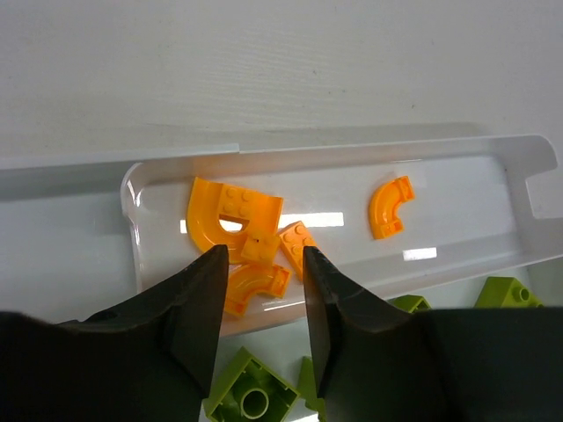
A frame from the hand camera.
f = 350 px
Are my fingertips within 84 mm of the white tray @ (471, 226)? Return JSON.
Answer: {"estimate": false}
